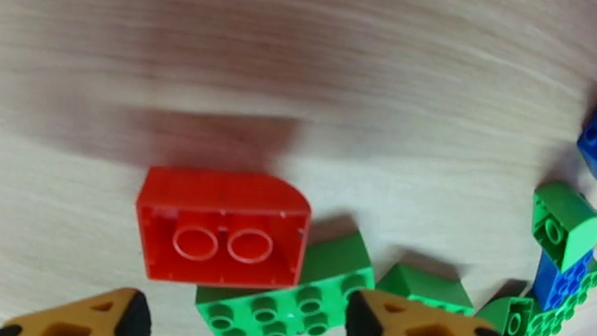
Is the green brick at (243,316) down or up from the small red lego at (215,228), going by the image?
down
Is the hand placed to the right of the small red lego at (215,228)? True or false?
True.
